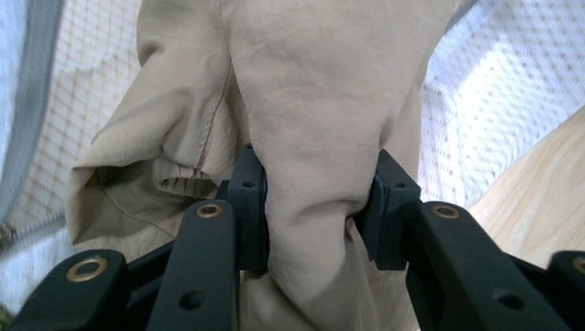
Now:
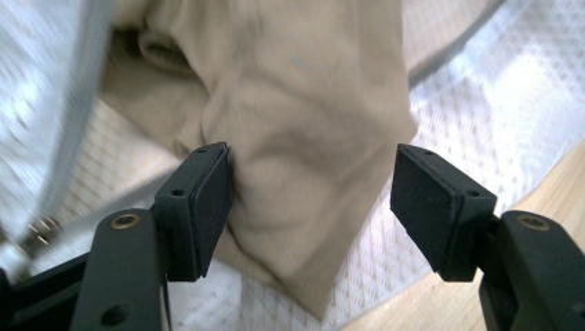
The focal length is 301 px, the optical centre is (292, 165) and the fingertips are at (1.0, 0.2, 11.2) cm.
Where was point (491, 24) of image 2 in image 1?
[465, 22]
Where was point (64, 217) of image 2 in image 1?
[20, 220]
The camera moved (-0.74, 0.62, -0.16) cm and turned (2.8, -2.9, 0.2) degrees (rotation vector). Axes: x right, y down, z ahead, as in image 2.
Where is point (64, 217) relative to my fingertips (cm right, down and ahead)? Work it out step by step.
In image 1: (20, 220)
Lens distortion: small
Corrected for the turn = (20, 220) rotated by (-2.8, 2.9, -0.2) degrees = (44, 234)
Disparity in x = 44 - 64 = -20 px
Pixels from centre = 44 - 292 = -248 px
Depth = (focal length × move right - pixels from centre × move ahead) / disparity = (301 × (-0.74) - (-248) × (-0.16)) / (-20) = (-222.74 - 39.68) / (-20) = -262.42 / (-20) = 13.1 cm
Right of the camera ≈ -10.1 cm
Down from the camera ≈ 2.3 cm
From the fingertips = (right, down, depth) - fingertips = (-10.1, 2.3, 13.1) - (1.0, 0.2, 11.2) = (-11.1, 2.1, 1.9) cm
Would closing now pinch that exact spot? no
